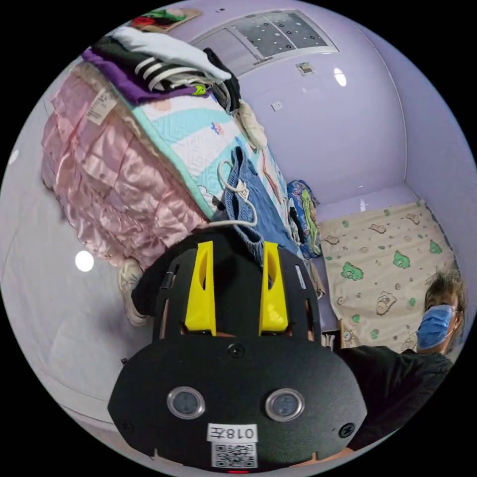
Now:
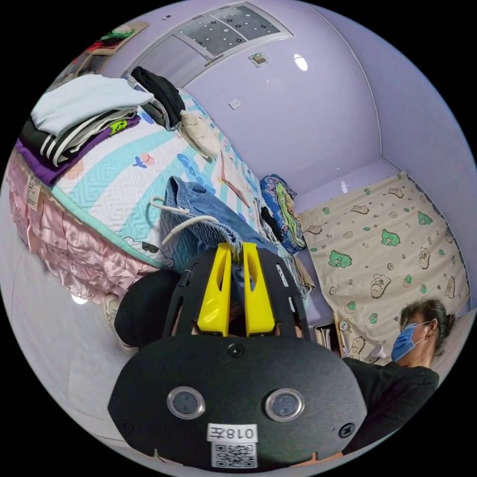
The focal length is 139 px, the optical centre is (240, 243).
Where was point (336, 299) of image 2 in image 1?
[343, 309]
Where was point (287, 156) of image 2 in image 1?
[317, 165]
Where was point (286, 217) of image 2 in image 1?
[308, 222]
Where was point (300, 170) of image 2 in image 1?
[326, 181]
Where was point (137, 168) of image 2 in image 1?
[213, 131]
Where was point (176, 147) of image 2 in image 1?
[234, 130]
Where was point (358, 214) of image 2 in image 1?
[375, 233]
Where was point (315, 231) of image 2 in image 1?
[332, 241]
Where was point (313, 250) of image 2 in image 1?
[328, 258]
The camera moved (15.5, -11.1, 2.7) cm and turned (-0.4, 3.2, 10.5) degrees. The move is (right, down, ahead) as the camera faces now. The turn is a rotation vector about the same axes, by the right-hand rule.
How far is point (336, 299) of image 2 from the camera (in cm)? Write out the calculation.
Match in image 1: (343, 309)
Lens distortion: too large to triangulate
Depth ≈ 140.0 cm
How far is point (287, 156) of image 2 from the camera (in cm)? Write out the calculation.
Match in image 1: (317, 165)
Lens distortion: too large to triangulate
Depth ≈ 201.8 cm
